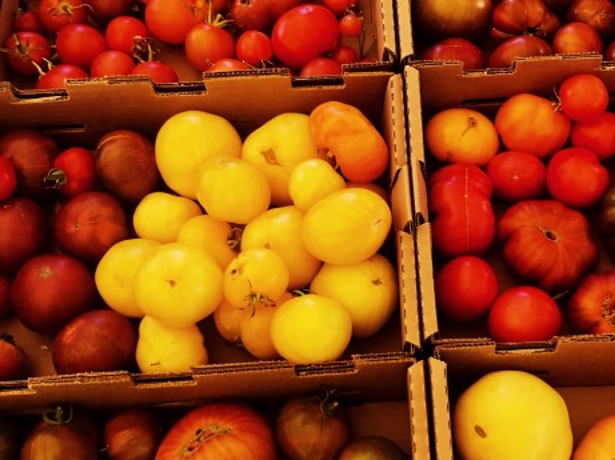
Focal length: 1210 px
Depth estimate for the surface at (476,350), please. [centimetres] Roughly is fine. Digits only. 93
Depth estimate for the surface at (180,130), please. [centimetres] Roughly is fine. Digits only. 102
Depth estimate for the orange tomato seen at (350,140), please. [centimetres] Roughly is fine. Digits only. 100
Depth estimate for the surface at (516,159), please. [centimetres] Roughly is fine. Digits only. 105
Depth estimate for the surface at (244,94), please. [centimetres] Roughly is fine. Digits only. 105
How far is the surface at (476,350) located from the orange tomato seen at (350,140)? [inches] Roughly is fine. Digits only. 8
